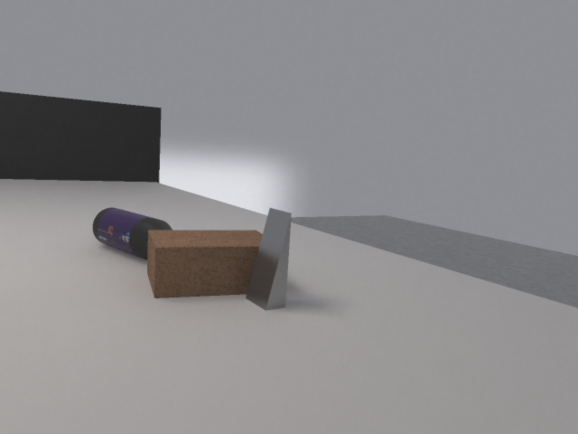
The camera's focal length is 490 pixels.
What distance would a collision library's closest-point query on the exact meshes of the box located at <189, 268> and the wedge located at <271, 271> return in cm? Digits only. 0.8
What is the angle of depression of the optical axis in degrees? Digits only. 8
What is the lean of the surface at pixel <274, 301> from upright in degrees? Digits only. 0
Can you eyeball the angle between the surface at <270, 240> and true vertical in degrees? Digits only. 14
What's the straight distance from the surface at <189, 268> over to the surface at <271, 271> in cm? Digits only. 8.3
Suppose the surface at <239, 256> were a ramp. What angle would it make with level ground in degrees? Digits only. 90
